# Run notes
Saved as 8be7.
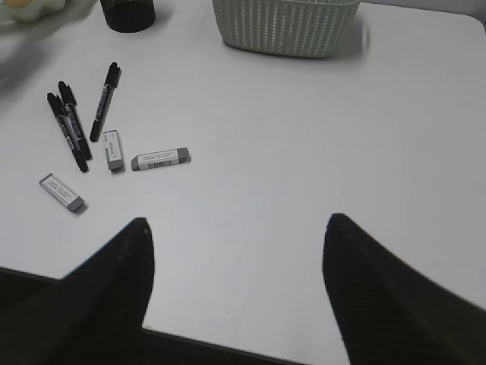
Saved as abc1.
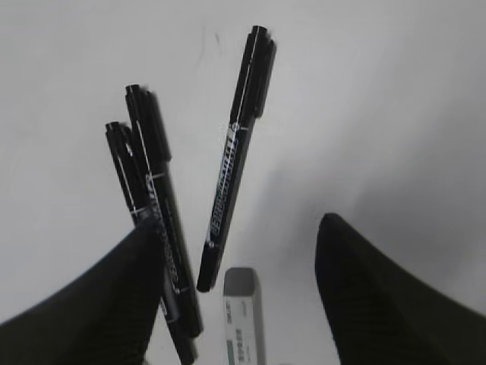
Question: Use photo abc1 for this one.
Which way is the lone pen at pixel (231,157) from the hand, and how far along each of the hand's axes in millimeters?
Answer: 3 millimeters left, 2 millimeters up and 70 millimeters forward, relative to the hand.

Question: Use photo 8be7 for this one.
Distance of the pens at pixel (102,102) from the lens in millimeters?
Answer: It's roughly 459 millimeters from the lens.

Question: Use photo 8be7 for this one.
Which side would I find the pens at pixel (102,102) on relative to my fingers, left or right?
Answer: Looks like left.

